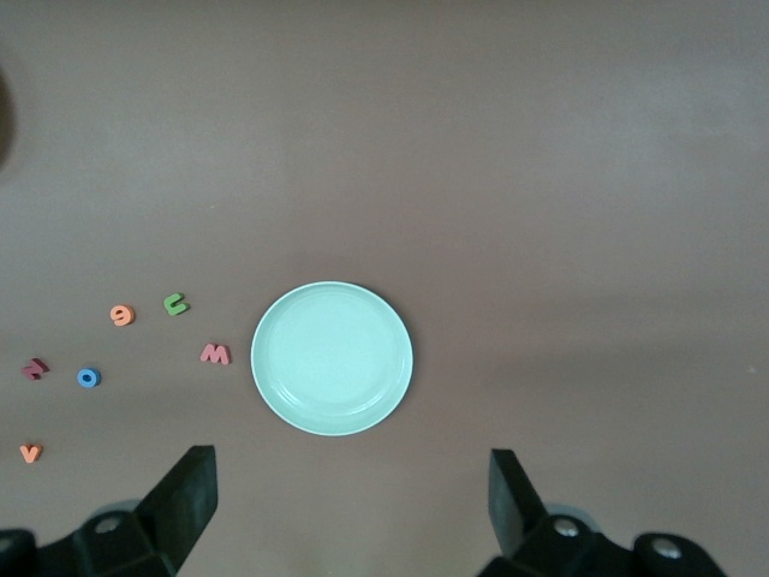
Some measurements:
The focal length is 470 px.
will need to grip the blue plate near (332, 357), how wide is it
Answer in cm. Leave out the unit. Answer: 19.9
